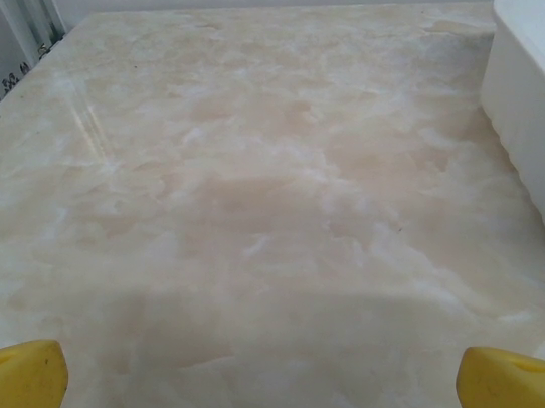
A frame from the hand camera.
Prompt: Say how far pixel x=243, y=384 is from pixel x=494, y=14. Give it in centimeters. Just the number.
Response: 22.8

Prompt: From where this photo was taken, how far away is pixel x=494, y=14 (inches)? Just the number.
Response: 8.7

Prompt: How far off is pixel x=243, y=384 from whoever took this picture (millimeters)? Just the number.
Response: 152

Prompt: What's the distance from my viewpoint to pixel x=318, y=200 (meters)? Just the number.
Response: 0.219

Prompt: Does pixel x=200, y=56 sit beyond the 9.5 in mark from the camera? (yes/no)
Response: Yes.

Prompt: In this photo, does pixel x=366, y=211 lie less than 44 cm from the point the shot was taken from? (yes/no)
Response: Yes.

